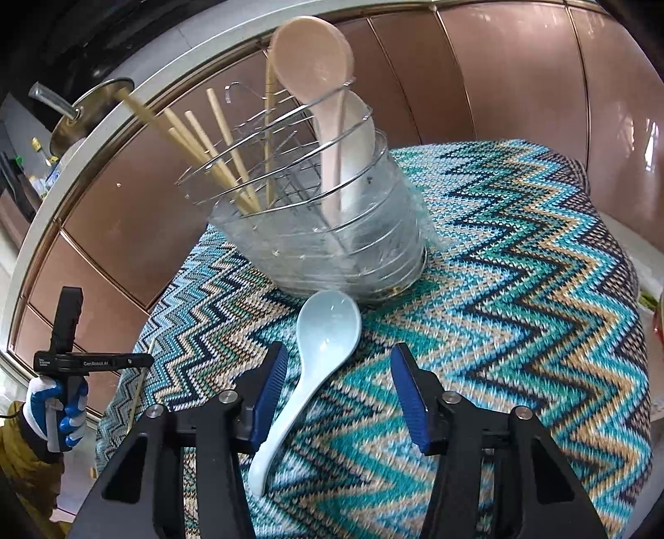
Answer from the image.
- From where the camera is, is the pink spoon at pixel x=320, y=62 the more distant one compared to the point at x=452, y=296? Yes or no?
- No
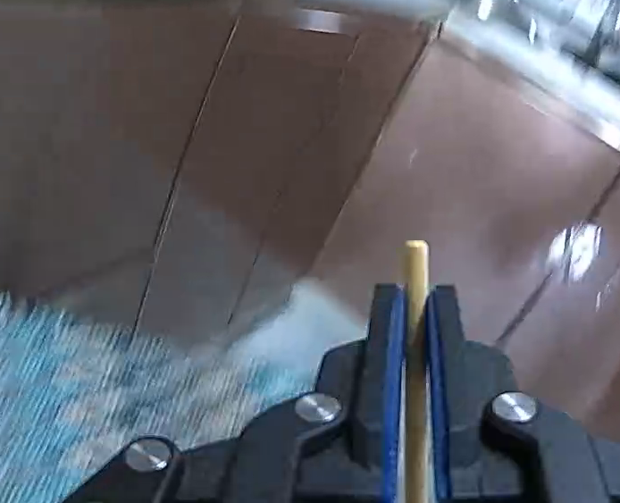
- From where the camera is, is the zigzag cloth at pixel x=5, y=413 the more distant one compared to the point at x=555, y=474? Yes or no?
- Yes
